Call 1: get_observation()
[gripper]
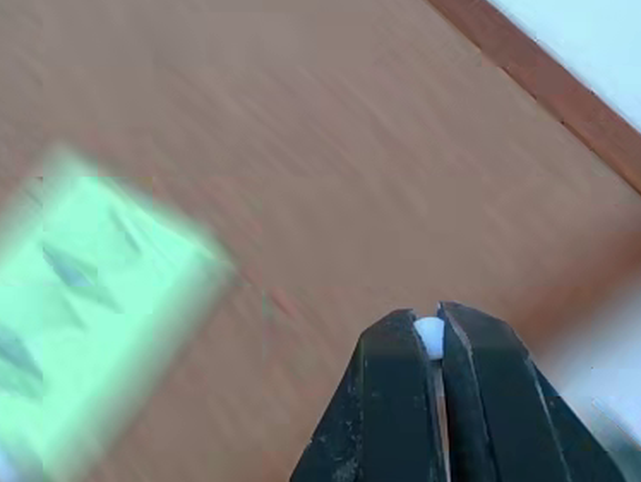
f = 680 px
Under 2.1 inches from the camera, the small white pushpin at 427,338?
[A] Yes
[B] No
B

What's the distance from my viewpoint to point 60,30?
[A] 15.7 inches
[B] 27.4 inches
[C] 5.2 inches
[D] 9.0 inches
D

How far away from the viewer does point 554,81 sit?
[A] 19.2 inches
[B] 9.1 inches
B

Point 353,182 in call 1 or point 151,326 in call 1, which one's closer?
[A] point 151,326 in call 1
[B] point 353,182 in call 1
A

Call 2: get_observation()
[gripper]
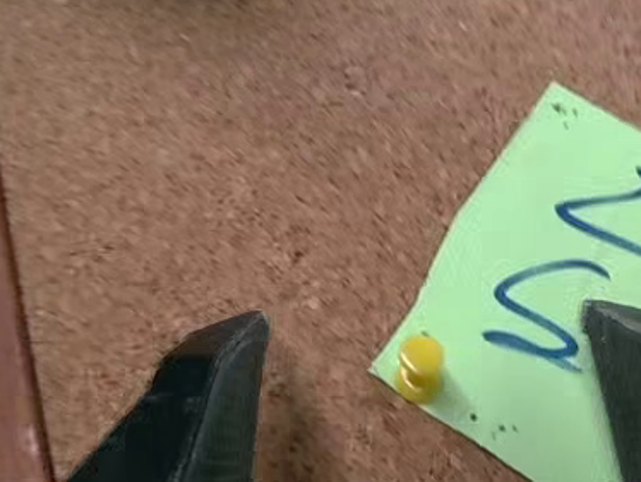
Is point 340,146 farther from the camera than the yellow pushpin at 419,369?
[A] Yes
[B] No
A

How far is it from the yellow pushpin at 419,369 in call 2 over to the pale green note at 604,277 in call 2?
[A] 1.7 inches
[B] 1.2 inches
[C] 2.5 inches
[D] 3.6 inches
A

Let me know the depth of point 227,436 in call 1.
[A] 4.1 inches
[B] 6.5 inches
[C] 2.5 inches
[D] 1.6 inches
B

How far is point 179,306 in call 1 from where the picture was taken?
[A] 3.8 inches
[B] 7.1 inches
B

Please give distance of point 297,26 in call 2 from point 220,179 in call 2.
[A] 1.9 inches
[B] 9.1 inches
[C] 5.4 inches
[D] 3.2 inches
A

